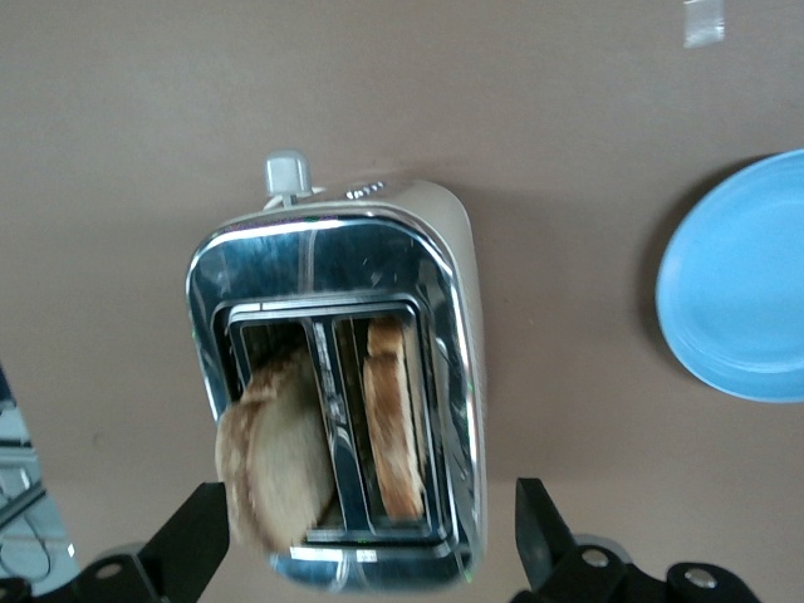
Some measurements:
the toaster near 336,258 horizontal side vs hand ... left
the bread slice near 271,451 offset from the gripper tips along pointing direction (cm) ... 8.7
the toaster near 336,258 depth along approach from the gripper tips (cm) ... 8.3
L/R offset from the jaws to the bread slice near 271,451 (cm; positive means right) ... -6.0
Image-frame vertical shift to point the jaws at the toaster near 336,258 ... up
